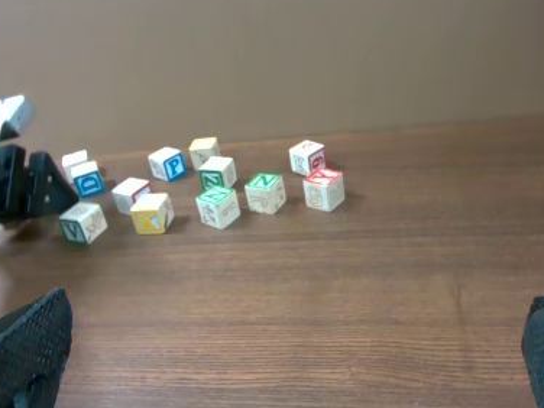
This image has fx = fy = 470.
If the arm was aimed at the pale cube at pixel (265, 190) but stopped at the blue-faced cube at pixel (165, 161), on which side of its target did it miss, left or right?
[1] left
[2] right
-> 1
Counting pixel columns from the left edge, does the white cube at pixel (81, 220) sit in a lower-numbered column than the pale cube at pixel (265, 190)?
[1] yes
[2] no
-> 1
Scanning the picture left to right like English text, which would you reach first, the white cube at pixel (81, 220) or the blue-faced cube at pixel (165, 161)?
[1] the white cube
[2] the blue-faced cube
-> 1
